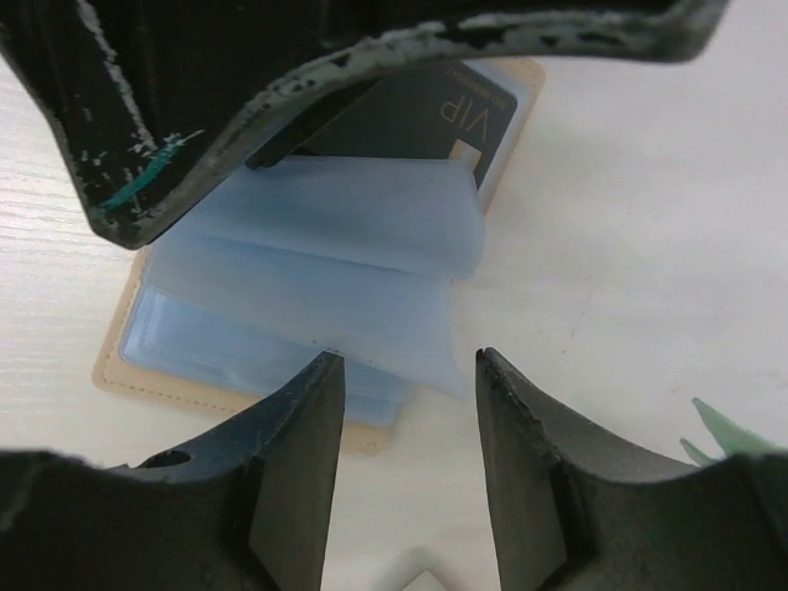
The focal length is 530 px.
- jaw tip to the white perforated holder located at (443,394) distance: not in view
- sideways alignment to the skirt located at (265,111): not found
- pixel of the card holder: (122,371)
